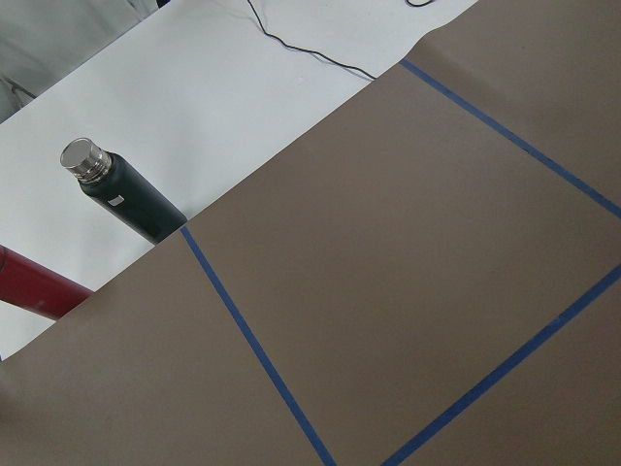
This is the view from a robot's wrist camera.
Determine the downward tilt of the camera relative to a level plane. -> 59°
